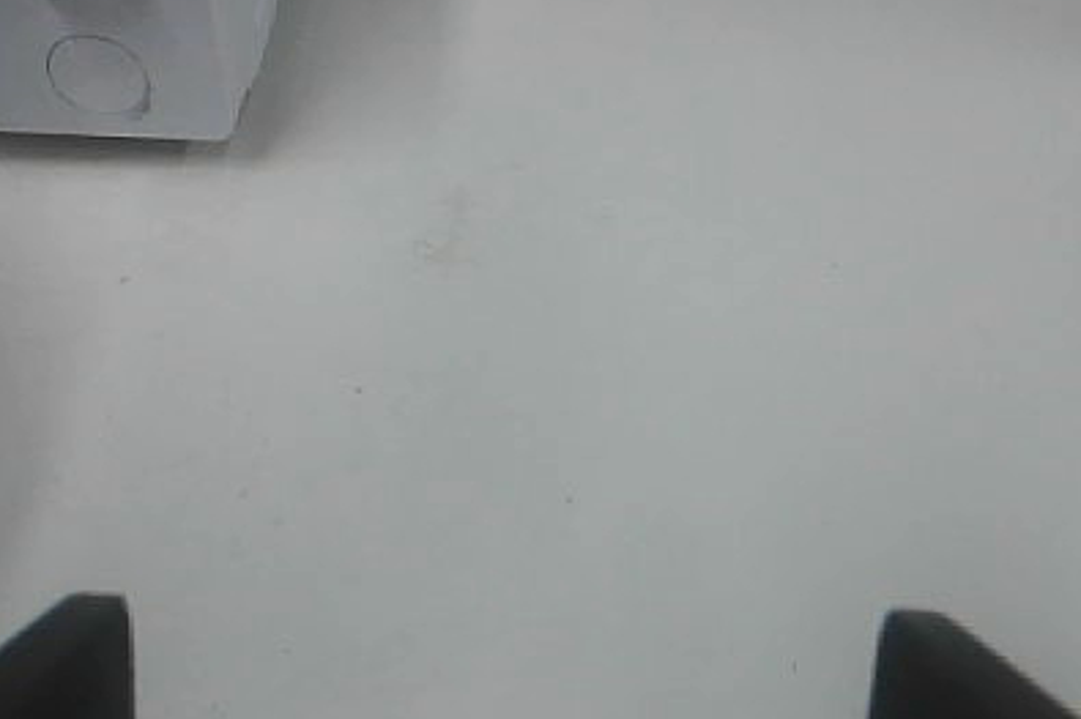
- Determine whether the round button at x=97, y=77 is narrower than 0.02 meters.
- No.
- At what distance from the camera does the round button at x=97, y=77 appear? Reply in plain English.
- From the lens, the round button at x=97, y=77 is about 0.502 meters away.
